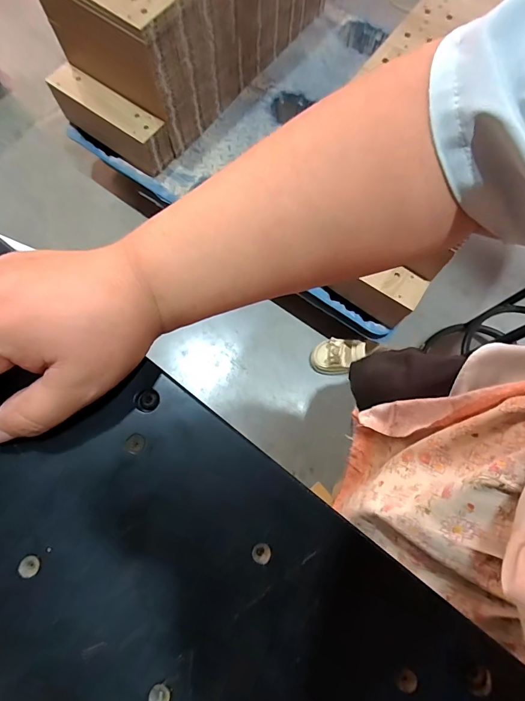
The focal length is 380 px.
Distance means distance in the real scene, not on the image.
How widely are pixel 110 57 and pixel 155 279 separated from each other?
1050 millimetres

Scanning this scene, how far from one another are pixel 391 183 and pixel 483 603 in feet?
1.077

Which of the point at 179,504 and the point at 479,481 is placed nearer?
the point at 179,504

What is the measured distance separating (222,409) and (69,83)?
998 mm

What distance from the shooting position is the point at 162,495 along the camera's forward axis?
0.192 m

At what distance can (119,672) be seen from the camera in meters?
0.169

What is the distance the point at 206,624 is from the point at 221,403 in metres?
0.914

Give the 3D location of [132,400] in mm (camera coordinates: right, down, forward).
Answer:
(-70, 27, 205)

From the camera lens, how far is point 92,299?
0.555ft

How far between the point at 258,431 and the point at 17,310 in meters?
0.973

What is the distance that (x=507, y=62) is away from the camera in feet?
0.488

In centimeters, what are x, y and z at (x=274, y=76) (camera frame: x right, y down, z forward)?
(3.8, -85.6, 118.6)

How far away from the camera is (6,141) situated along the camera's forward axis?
1400mm

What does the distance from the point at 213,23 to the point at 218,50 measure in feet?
0.236

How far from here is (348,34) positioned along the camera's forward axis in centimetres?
125.3

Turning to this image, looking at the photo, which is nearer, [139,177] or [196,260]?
[196,260]

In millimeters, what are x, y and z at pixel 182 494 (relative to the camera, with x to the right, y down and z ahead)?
(-40, 73, 193)

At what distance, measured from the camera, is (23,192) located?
1233 mm

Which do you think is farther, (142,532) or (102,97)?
(102,97)

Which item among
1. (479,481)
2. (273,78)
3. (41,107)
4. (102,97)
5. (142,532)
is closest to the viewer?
(142,532)

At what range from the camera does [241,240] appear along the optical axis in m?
0.181

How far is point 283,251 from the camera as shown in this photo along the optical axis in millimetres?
184

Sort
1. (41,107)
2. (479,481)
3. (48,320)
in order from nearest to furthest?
(48,320), (479,481), (41,107)
